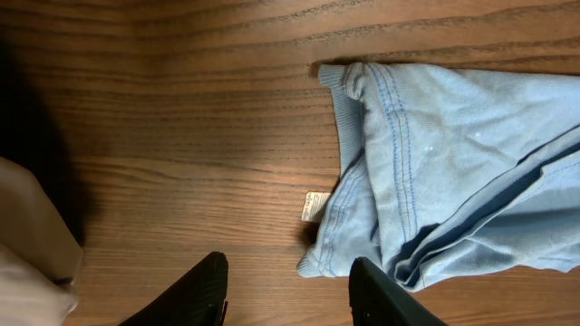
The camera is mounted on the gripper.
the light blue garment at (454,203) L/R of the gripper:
Right
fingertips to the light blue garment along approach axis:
11.1 cm
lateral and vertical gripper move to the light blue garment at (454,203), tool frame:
12.2 cm to the right, 4.9 cm down
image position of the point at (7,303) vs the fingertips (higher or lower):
Lower
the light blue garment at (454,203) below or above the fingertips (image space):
Above
